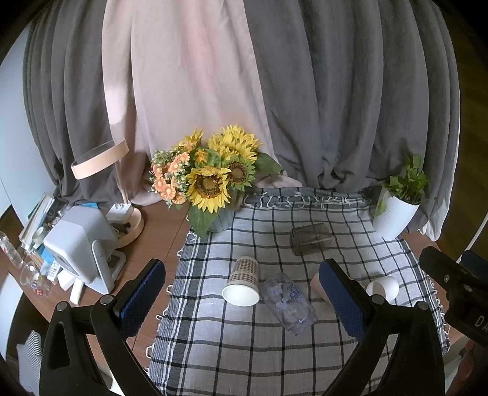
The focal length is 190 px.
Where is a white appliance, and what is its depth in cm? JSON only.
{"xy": [82, 242], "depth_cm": 28.3}
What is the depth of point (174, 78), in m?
0.388
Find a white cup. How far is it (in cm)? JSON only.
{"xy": [385, 286], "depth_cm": 28.4}
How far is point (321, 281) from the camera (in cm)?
10.2
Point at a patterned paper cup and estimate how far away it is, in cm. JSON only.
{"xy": [239, 292], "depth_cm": 33.3}
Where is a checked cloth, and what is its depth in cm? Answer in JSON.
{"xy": [214, 347], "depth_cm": 28.3}
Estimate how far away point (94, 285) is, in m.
0.354
